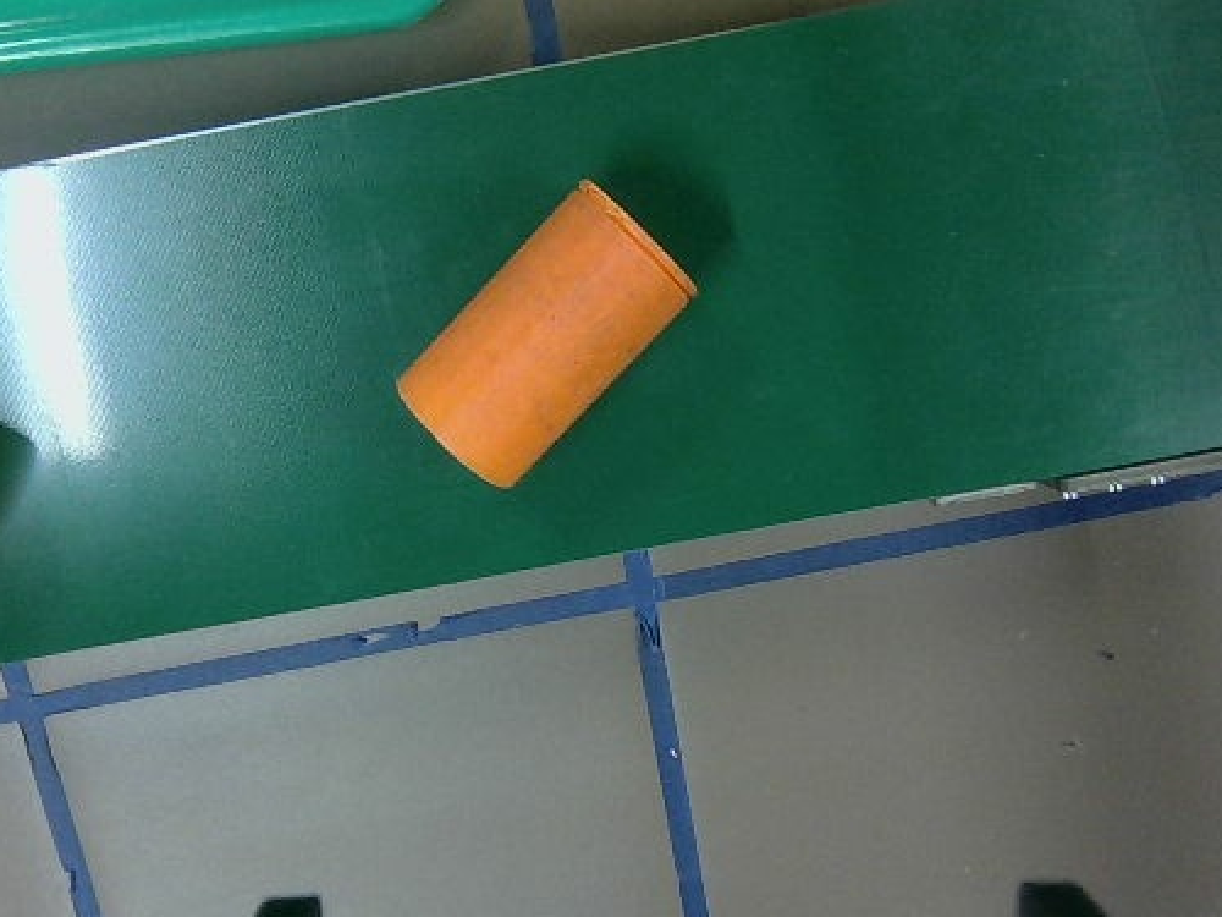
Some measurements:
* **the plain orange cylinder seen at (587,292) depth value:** 12.5 inches
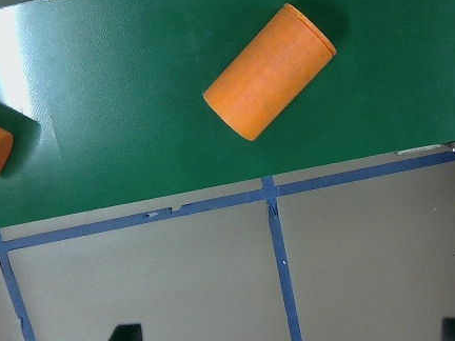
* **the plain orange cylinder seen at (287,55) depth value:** 12.2 inches
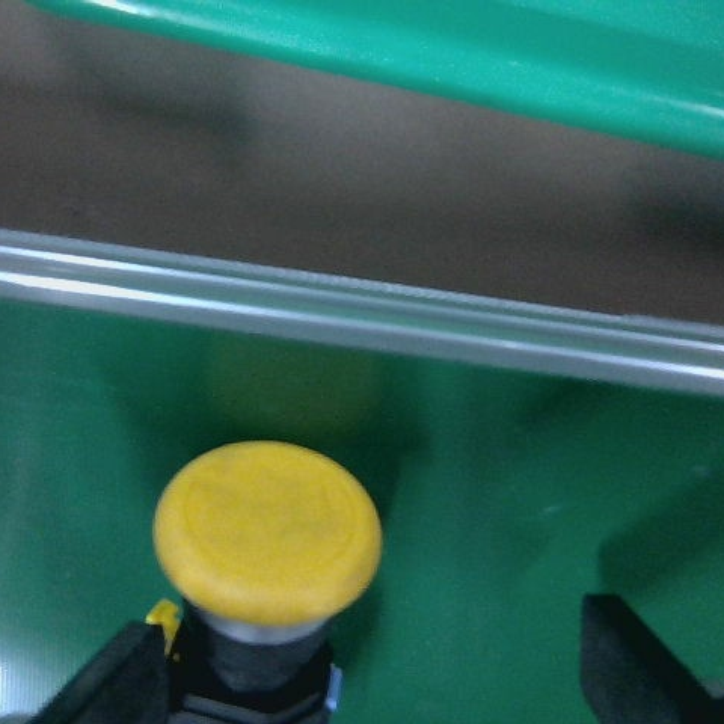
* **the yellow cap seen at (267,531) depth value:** 5.7 inches
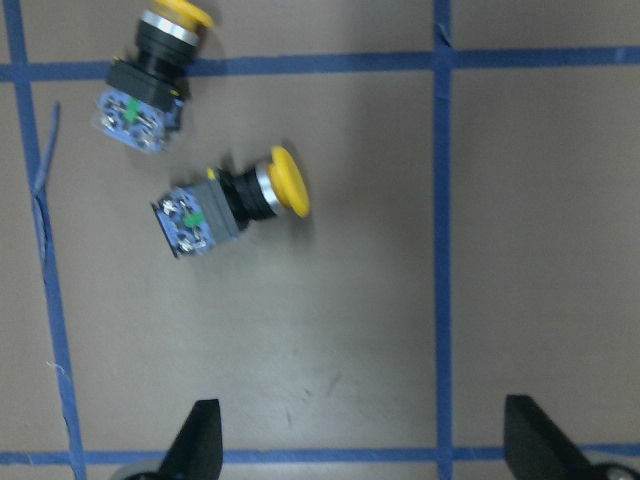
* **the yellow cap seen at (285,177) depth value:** 9.5 inches
